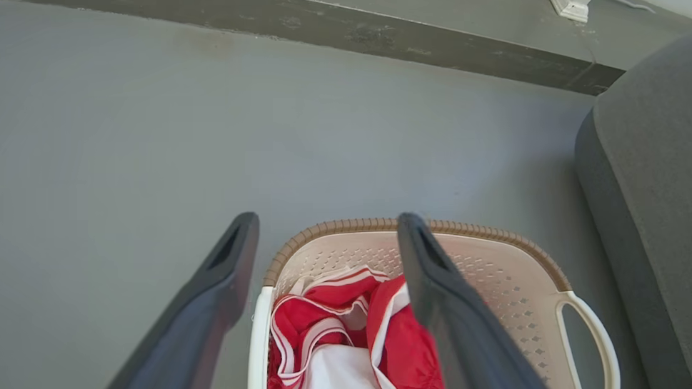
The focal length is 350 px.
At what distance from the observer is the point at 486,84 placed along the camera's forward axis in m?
0.660

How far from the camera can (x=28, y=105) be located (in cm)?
39.2

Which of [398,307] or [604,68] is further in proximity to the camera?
[604,68]

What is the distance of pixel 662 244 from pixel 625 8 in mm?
703

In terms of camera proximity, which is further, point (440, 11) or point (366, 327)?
point (440, 11)

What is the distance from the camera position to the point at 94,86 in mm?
430

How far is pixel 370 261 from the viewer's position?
363mm

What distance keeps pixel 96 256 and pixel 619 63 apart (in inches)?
36.52

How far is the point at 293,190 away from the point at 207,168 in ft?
0.367

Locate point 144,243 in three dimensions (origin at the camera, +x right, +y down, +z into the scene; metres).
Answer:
(-0.222, 0.054, 0.365)

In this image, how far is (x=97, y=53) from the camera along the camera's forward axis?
1.482 ft

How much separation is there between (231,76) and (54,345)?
39.4cm

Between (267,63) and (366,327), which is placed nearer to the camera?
(366,327)

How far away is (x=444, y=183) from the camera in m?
0.527

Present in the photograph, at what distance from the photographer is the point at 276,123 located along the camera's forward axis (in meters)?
0.488

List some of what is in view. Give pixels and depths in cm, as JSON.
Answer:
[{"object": "grey seat", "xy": [689, 209], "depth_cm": 39.7}, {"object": "dark baseboard", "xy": [287, 23], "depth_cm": 54.0}, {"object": "laundry basket", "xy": [503, 281], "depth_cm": 36.5}]

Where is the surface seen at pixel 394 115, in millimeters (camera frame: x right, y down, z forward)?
(75, -124, 559)

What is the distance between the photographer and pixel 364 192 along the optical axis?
0.478 m
